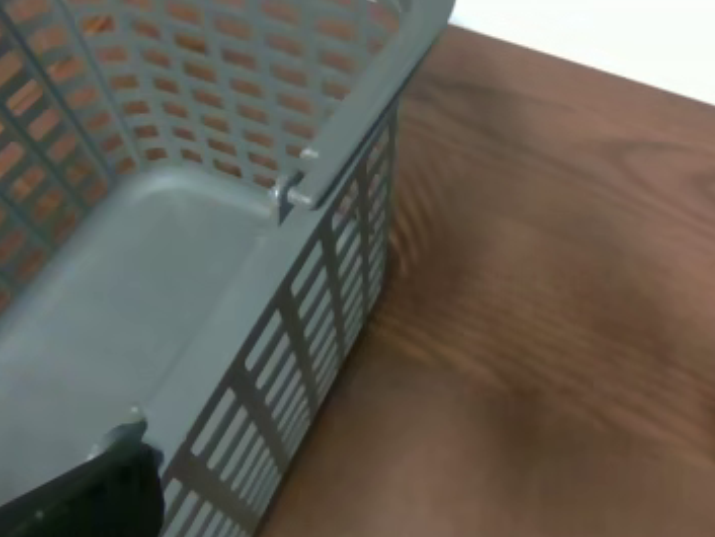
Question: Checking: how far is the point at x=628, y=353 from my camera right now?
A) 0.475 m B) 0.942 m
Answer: A

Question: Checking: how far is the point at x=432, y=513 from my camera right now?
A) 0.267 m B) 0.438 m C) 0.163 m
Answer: B

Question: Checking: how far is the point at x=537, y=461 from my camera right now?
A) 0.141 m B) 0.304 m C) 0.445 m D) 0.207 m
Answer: C

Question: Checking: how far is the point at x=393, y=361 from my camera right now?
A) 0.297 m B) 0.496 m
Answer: B

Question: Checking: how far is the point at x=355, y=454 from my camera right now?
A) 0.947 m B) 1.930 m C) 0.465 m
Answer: C

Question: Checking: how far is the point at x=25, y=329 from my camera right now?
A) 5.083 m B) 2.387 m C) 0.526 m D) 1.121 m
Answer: C

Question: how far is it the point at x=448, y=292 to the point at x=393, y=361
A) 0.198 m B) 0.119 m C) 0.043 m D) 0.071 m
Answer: D

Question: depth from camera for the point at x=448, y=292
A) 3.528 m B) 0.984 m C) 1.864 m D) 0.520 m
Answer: D

